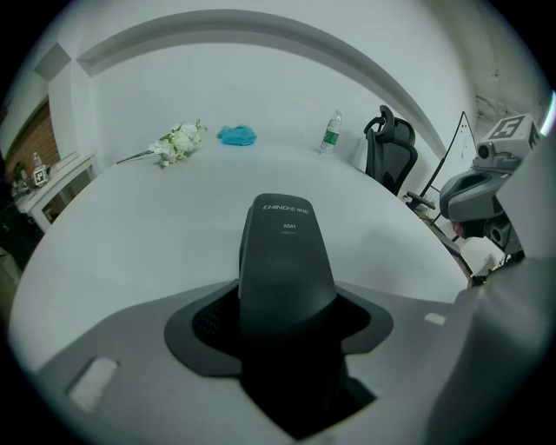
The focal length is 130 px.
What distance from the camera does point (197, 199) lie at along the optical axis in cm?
18.8

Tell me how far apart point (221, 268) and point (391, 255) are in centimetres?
24.9

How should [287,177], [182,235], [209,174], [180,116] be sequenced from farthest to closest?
[180,116] > [287,177] > [209,174] > [182,235]

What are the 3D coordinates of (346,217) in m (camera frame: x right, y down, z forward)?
(0.122, -0.004, 0.227)

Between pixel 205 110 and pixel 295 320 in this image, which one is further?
pixel 205 110

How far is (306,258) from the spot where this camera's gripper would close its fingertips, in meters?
0.037

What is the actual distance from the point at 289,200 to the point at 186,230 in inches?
5.16

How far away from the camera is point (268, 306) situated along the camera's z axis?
0.069 m

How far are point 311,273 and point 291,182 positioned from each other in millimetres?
236

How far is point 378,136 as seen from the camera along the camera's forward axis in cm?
48.9

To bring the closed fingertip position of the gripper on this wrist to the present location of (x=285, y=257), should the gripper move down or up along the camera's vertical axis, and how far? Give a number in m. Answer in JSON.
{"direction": "up", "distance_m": 0.028}

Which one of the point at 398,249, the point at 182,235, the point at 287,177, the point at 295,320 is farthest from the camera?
the point at 287,177

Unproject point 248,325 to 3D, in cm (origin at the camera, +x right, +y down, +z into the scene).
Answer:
(-1.9, 6.4, 6.5)

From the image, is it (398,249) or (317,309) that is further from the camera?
(398,249)

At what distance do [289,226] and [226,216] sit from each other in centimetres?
10.9

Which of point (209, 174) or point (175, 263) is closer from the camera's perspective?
point (175, 263)

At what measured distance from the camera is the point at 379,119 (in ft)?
1.641

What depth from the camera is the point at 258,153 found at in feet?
1.353

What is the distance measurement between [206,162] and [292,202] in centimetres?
29.8

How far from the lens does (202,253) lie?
0.416ft

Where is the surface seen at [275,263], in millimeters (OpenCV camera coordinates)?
(-3, 28, 82)

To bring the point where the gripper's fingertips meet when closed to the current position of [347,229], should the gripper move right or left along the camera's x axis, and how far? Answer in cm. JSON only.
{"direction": "right", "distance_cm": 10.5}

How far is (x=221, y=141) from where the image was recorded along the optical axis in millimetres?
451

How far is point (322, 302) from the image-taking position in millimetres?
73

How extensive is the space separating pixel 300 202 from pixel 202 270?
114mm

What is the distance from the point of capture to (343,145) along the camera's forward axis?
964 millimetres

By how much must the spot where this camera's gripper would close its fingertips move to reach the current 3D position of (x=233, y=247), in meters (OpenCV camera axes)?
(-0.061, -0.023, 0.031)
